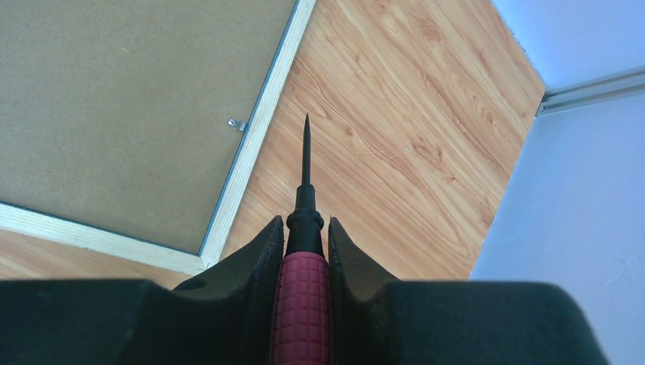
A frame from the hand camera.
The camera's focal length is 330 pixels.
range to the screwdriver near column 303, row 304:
104 millimeters.
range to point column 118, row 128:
237 millimeters.
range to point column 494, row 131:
475 millimeters.
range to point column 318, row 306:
104 millimeters.
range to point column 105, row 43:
236 millimeters.
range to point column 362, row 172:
355 millimeters.
